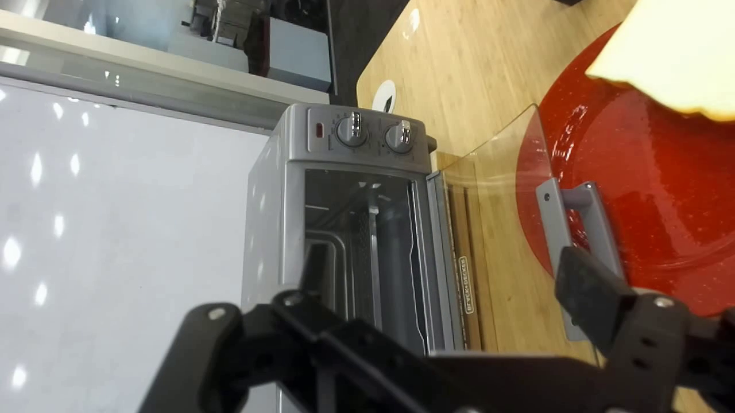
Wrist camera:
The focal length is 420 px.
Which one is deeper in the image, the spot at x=344, y=69 or the spot at x=213, y=366? spot at x=344, y=69
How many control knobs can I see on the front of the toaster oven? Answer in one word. Two
Determine the distance from the spot at x=557, y=335 to the oven at x=298, y=135. (Unit: cm) Digits only. 35.3
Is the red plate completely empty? No, something yellow is over it.
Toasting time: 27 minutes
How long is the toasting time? 27 minutes
Which lies at the greater depth: the oven at x=298, y=135 or the spot at x=103, y=175? spot at x=103, y=175
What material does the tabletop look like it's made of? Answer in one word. Wood
